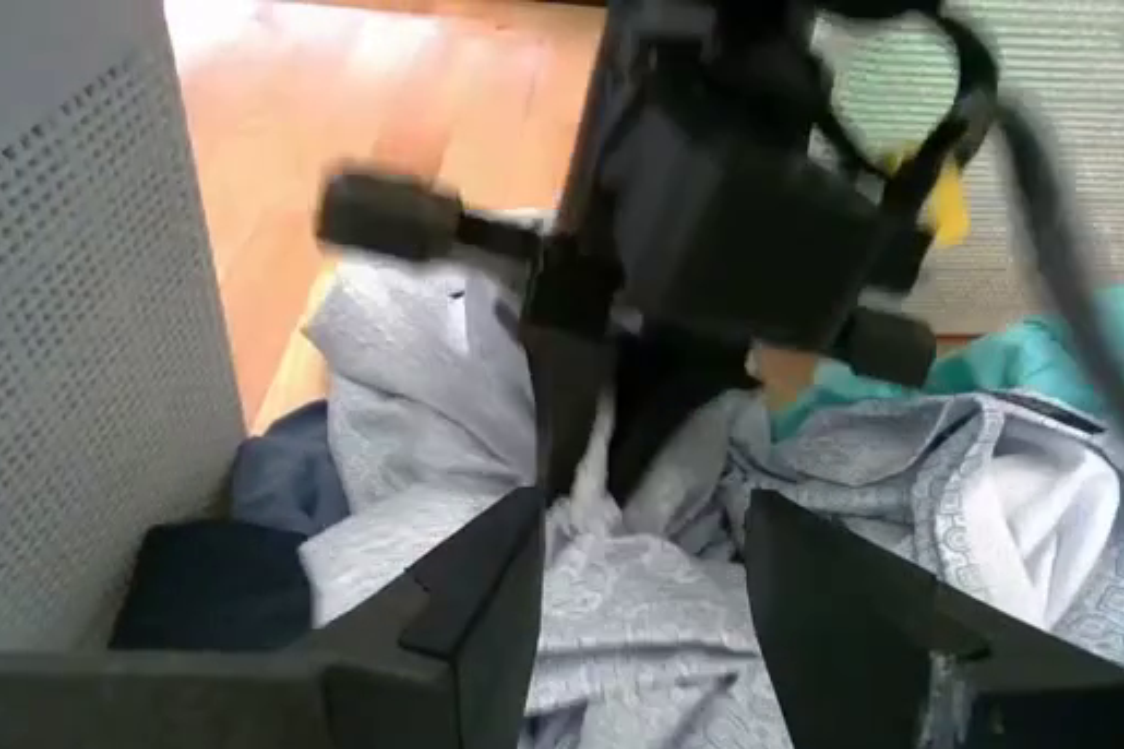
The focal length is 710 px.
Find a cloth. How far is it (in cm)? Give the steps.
Pixel: (219, 586)
Opposite edges: (129, 585), (308, 585)
Size in pixels = 308 − 129 = 179 px
Actual size ≈ 5.2 cm
Depth = focal length × actual size ÷ size in pixels = 710 × 5.2 ÷ 179 = 20.6 cm
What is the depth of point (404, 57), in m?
0.536
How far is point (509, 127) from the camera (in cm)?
48.5
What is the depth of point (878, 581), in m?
0.071
